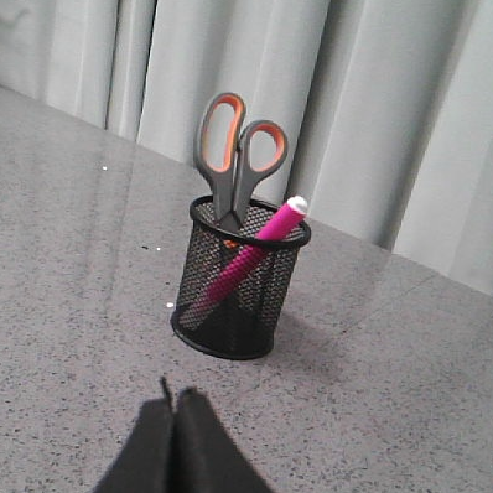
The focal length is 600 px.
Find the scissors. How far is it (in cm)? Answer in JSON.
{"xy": [232, 181], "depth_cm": 46.0}
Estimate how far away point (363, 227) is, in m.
0.737
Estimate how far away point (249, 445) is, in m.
0.356
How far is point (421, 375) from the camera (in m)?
0.470
